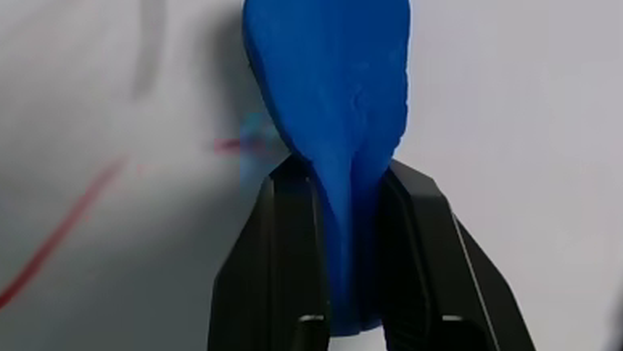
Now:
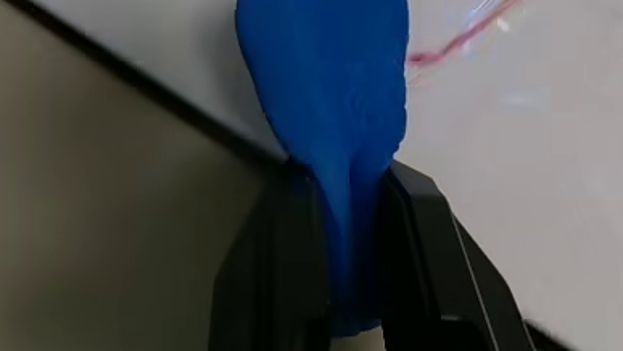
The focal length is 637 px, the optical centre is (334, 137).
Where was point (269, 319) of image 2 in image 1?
on the gripper
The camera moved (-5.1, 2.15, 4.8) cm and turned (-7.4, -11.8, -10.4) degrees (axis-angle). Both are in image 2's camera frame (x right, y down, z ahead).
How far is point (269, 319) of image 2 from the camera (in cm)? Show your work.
Match in image 1: it moves with the camera, so can't triangulate
Depth ≈ 8.0 cm
